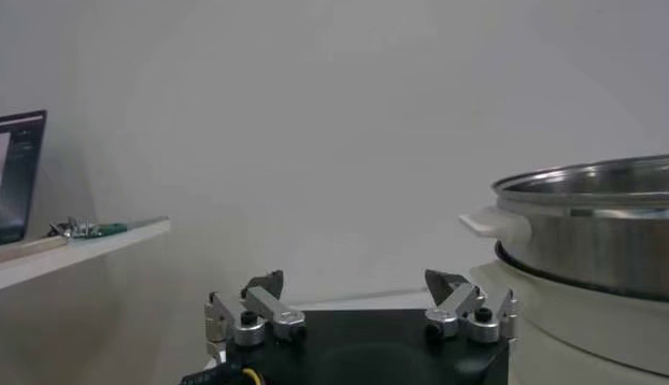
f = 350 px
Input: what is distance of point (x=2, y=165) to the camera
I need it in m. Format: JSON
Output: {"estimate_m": 0.652}
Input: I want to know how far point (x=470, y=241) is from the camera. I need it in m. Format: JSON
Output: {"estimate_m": 0.663}
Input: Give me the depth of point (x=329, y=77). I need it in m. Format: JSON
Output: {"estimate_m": 0.651}
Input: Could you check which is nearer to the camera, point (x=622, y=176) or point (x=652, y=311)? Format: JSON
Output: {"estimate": "point (x=652, y=311)"}
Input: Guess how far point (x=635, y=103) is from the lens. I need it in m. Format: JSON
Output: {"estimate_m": 0.604}
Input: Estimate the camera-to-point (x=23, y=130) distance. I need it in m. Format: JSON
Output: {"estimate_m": 0.649}
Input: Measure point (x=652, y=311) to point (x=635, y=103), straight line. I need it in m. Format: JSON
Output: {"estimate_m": 0.534}
